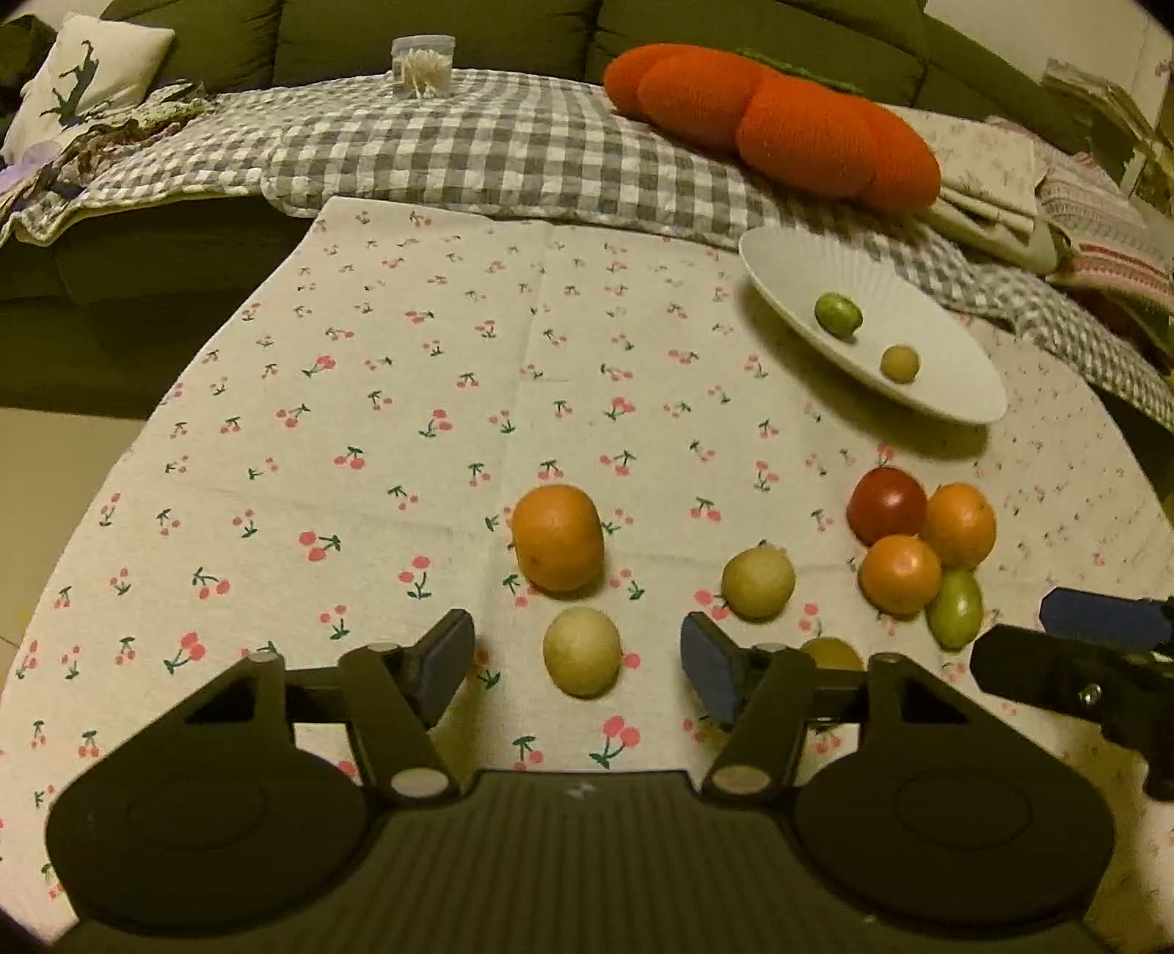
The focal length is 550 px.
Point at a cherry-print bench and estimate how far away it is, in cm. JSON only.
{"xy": [353, 441], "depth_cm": 22.3}
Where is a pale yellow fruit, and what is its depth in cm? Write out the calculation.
Position in the image: (582, 650)
Edges: (544, 660), (621, 645)
Size in the image = √((621 - 544)² + (660 - 645)²) = 78 px
Real size ≈ 2.4 cm
Depth = focal length × real size / size in the image = 550 × 2.4 / 78 = 16.9 cm
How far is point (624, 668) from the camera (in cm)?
17.7
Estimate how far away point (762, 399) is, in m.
0.279
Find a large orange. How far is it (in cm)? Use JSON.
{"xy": [558, 538], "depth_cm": 17.4}
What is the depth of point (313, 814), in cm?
5.0
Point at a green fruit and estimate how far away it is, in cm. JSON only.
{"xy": [954, 607], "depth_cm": 18.8}
